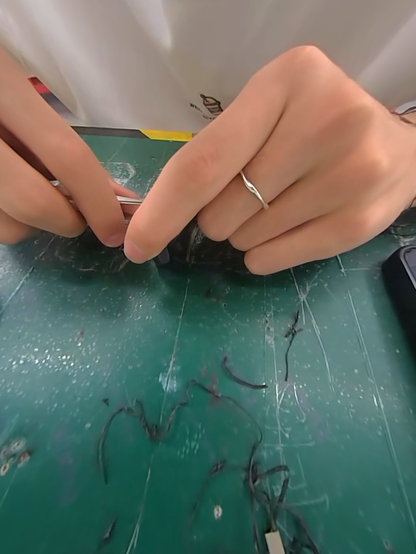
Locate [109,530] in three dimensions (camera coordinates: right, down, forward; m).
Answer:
(-0.029, 0.076, 0.060)

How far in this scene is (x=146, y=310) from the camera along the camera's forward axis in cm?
10.0

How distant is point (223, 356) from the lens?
0.088 metres

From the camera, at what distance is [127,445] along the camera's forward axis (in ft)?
0.234

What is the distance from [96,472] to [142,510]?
0.062ft

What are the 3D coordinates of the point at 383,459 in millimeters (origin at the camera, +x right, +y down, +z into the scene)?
(60, 62, 69)

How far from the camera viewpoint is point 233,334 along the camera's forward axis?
0.305 ft

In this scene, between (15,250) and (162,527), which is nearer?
(162,527)

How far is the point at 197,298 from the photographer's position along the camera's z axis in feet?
0.339

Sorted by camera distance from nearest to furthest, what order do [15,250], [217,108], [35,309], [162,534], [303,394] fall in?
[162,534] → [303,394] → [35,309] → [15,250] → [217,108]

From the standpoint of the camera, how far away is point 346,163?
6.4 cm

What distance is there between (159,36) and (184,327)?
234 millimetres

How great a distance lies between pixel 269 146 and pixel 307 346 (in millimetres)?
81

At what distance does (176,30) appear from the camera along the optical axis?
148 mm

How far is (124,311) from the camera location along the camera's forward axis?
100 millimetres

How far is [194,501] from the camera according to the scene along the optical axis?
0.209ft

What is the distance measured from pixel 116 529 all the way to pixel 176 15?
0.885ft

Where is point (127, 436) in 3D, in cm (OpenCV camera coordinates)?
(-2.9, 5.8, 7.3)

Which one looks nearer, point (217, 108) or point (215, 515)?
point (215, 515)

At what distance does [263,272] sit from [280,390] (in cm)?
4.9

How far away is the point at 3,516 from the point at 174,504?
0.053 metres

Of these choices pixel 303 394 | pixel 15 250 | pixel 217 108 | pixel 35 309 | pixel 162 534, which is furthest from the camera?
pixel 217 108
